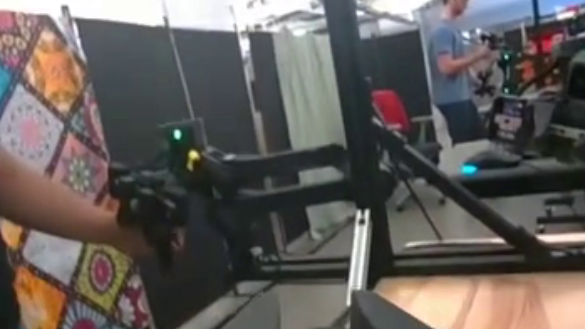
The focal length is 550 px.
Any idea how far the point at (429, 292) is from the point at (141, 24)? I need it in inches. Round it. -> Around 109 in, point to point.
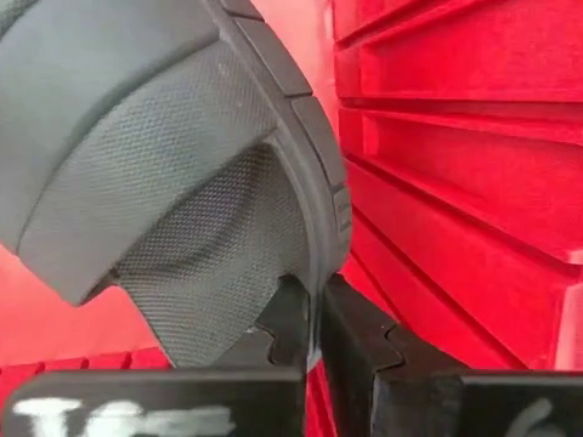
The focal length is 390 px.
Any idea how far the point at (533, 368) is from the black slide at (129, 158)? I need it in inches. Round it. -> Around 4 in, point to point.
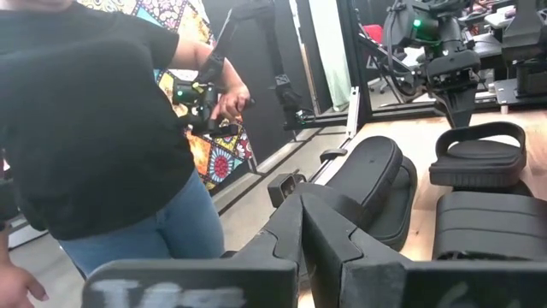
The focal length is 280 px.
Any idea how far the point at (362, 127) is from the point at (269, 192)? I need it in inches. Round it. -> Around 16 in, point to point.
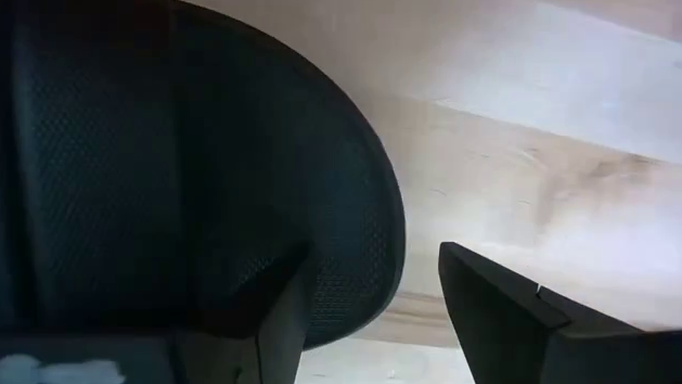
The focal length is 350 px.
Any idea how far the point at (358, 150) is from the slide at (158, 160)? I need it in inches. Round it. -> Around 2 in, point to point.
